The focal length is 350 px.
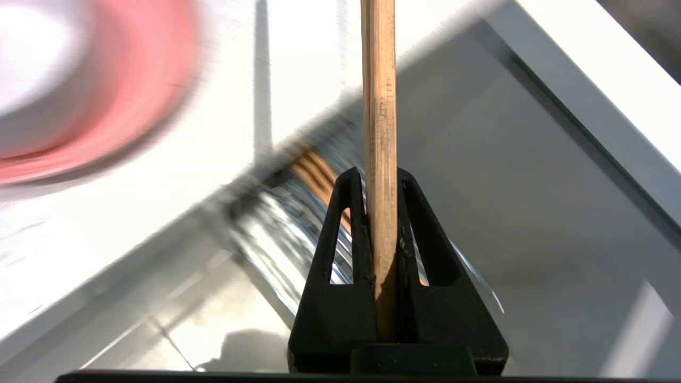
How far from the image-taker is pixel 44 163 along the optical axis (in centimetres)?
21.0

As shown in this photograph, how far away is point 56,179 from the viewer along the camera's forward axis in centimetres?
20.6

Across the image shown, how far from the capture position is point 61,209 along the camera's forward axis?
20.0 centimetres

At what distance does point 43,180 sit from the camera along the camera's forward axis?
20.5cm

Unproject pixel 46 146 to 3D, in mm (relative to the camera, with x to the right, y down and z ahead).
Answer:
(-184, -31, 215)

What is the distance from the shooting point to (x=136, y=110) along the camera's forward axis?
231 mm

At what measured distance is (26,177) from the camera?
0.668 feet

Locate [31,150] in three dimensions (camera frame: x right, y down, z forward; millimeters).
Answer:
(-191, -28, 213)

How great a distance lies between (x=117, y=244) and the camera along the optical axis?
20.0 centimetres

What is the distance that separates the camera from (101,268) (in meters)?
0.195

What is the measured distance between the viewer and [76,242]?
0.643 feet
